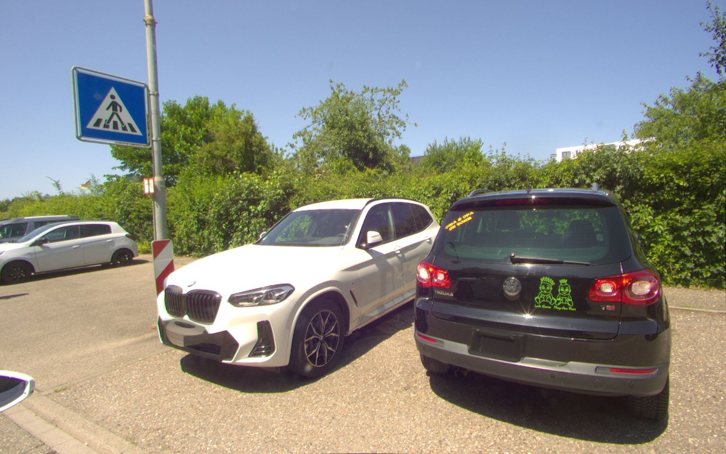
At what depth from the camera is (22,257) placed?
31.8ft

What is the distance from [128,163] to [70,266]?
2072 cm

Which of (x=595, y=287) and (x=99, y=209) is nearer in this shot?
(x=595, y=287)

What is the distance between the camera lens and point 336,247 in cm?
413

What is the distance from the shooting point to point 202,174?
1980 cm

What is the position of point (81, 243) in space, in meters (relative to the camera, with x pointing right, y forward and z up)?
(-8.15, 10.73, -0.25)

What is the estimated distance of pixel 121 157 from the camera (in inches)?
973

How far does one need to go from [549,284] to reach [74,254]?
41.2ft

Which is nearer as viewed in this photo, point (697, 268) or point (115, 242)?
point (697, 268)

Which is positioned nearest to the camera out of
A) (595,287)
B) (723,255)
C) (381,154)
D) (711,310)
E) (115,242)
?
(595,287)

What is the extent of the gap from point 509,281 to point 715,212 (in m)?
6.03

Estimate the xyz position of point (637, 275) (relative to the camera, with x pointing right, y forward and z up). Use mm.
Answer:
(1620, 2193, -237)

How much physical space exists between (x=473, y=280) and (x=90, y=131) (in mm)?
4641

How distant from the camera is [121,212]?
1493 cm

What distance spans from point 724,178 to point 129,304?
1026 cm

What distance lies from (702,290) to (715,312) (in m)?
1.36

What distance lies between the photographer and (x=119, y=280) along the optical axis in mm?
9144

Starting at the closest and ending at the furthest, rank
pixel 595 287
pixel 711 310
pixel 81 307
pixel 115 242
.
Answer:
pixel 595 287
pixel 711 310
pixel 81 307
pixel 115 242

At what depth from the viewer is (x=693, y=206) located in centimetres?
620

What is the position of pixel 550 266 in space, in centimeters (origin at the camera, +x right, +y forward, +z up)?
(120, 237, -20)

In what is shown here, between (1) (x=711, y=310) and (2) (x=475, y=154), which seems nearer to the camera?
(1) (x=711, y=310)

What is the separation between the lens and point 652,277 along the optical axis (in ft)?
7.55

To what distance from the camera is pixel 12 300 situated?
759 centimetres
